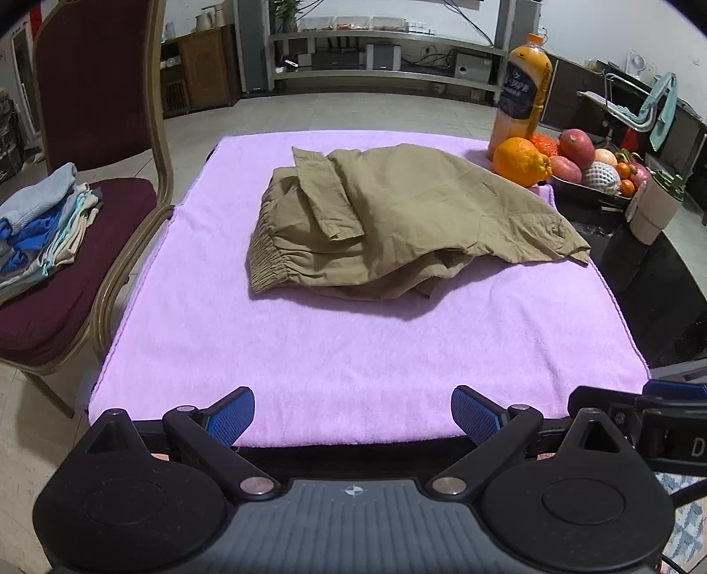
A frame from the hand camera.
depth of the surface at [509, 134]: 20 in
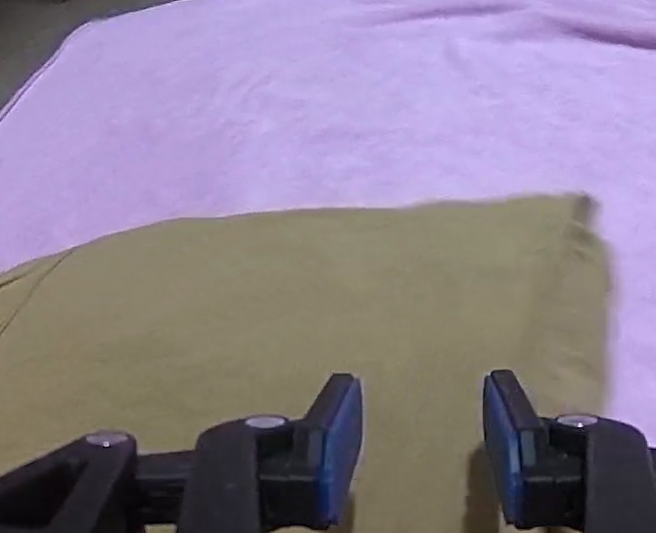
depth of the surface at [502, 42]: 16 in
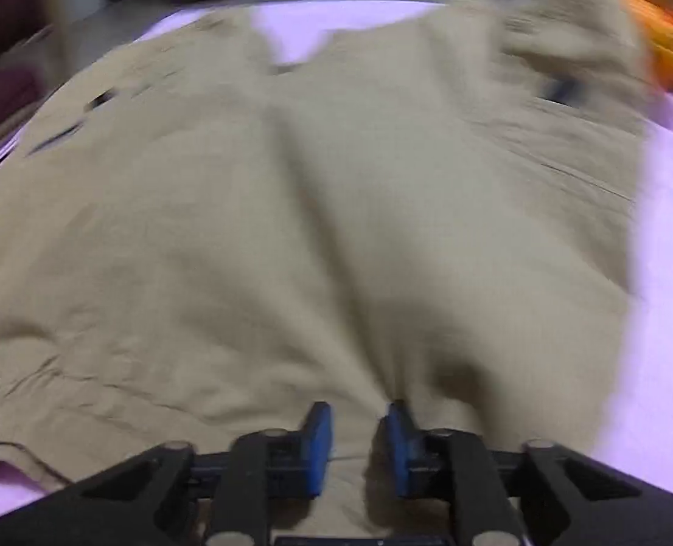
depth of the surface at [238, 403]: 6 in
